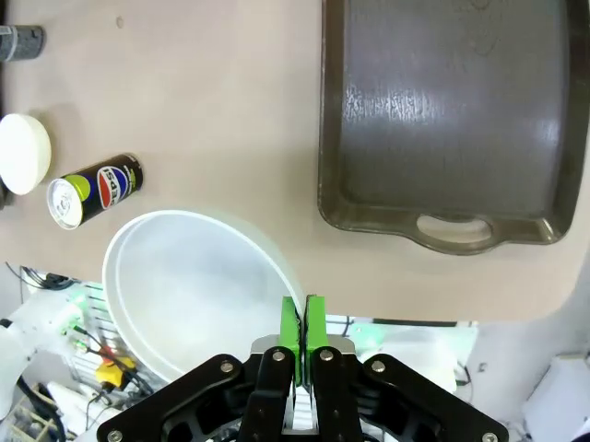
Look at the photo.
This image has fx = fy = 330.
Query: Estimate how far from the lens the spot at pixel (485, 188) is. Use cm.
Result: 30.7
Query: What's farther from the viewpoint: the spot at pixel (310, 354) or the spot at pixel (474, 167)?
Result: spot at pixel (474, 167)
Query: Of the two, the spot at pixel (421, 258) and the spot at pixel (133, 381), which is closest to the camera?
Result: spot at pixel (421, 258)
